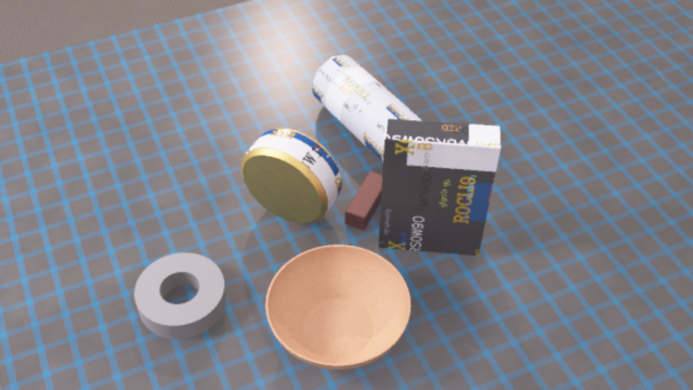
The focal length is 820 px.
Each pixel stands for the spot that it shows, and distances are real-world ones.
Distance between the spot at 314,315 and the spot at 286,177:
11.7 cm
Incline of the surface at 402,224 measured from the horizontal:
90 degrees
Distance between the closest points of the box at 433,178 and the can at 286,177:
3.6 cm
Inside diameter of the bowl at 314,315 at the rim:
10.8 cm
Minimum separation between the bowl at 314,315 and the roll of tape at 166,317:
4.3 cm
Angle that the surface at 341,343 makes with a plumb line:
90 degrees
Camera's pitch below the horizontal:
48 degrees
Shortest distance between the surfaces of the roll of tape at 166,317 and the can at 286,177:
7.6 cm
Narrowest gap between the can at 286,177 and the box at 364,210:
1.3 cm
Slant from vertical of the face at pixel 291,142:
87 degrees
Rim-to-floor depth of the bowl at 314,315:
3.6 cm
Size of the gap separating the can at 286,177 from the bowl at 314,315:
4.0 cm
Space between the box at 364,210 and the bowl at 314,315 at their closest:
5.1 cm
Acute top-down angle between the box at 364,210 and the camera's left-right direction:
65 degrees
